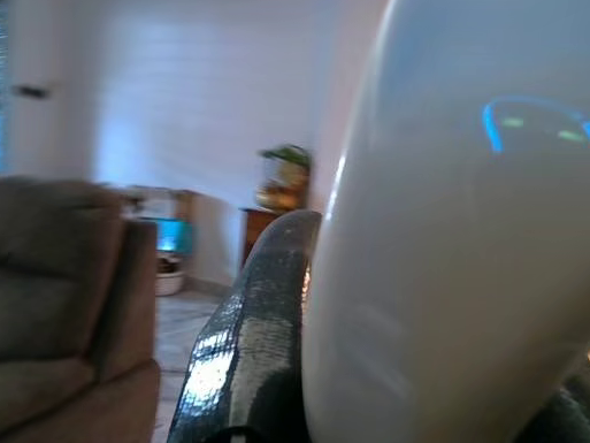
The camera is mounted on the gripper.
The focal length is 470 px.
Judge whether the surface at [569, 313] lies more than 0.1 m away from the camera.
no
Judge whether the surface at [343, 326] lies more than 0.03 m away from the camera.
yes
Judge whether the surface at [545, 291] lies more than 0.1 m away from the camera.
no
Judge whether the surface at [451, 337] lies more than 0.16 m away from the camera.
no
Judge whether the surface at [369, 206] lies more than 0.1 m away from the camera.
no
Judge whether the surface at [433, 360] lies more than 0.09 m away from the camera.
no
